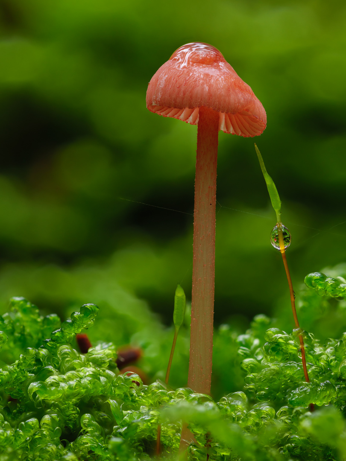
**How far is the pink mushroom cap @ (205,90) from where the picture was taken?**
The depth is 3.8 cm.

